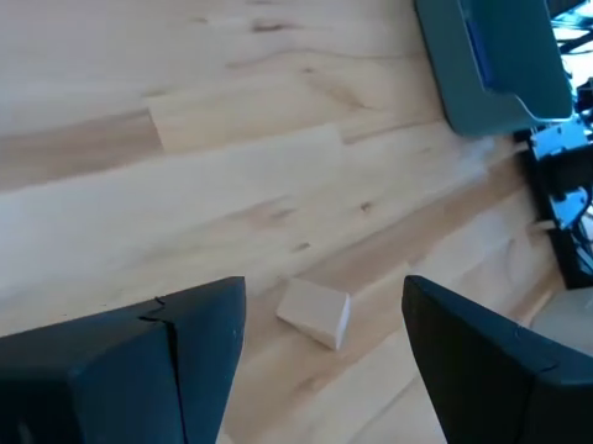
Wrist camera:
- What's the distance between the pale wood block at (314, 312) and the spot at pixel (526, 121)?
- Roughly 28.6 cm
- What's the distance between the spot at pixel (225, 228) and the spot at pixel (15, 267)?
- Roughly 10.9 cm
- What's the distance between the spot at pixel (194, 279) and the spot at pixel (557, 89)?
- Roughly 44.8 cm
